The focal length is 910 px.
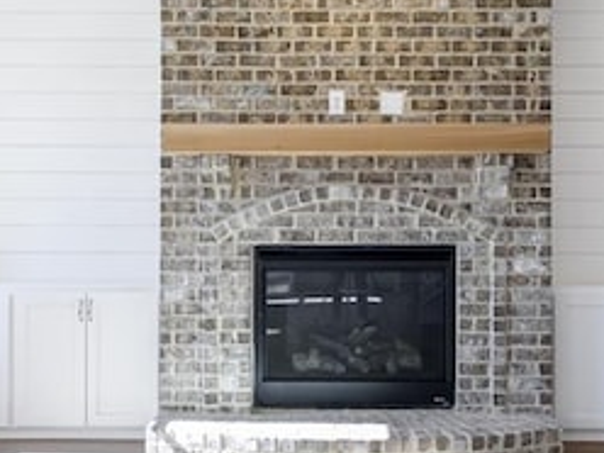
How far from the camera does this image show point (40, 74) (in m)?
5.35

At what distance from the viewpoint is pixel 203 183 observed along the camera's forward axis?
15.9 feet

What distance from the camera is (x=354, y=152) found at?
15.1ft

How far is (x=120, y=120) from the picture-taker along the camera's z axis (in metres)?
5.33

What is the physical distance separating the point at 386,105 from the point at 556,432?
1.85 meters

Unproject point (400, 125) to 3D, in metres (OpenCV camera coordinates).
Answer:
(0.50, -0.51, 4.58)

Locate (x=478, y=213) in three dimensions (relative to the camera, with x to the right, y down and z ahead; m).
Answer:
(0.94, -0.07, 4.75)

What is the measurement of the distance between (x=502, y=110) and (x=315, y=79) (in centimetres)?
100

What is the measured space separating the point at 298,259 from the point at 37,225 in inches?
63.4

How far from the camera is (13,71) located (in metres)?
5.35

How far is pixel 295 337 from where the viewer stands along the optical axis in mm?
4828

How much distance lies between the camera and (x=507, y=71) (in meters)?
4.72

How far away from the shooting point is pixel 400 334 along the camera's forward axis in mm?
4803

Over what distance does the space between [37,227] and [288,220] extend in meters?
1.56

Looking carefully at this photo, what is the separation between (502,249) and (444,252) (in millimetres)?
307

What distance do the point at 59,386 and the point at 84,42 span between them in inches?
77.2

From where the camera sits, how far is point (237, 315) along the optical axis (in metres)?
4.82

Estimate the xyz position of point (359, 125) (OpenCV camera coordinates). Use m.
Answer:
(0.30, -0.52, 4.61)

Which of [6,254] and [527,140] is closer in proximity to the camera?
[527,140]
